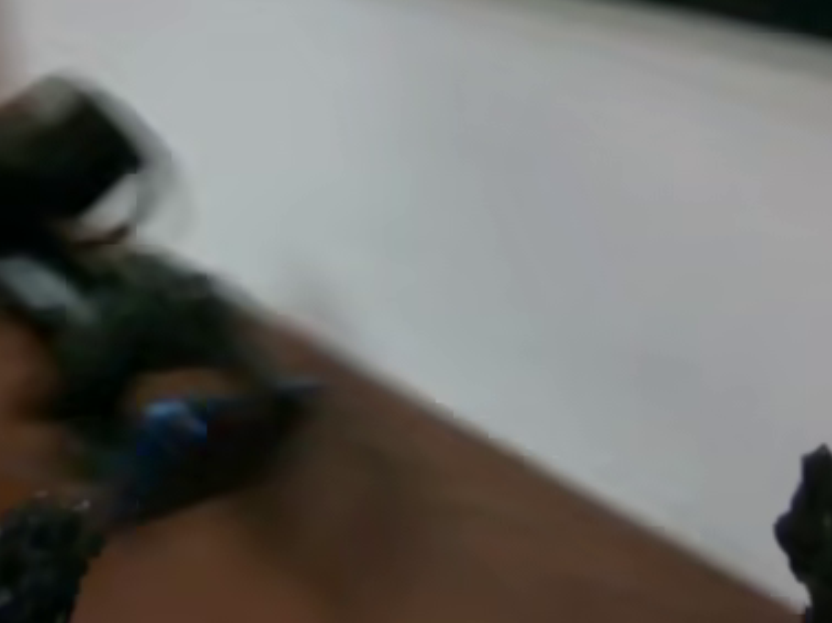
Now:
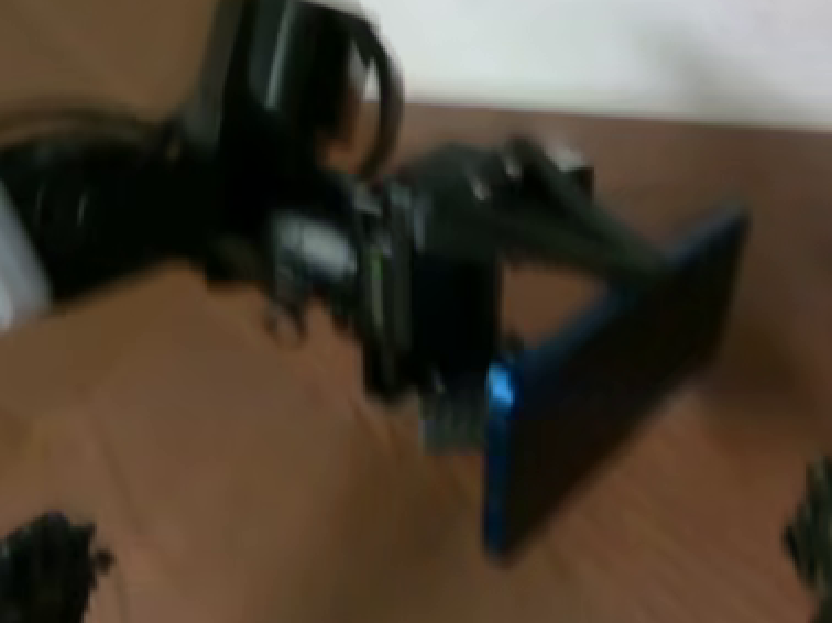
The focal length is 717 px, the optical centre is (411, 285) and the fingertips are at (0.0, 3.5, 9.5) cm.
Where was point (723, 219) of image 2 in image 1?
[312, 382]
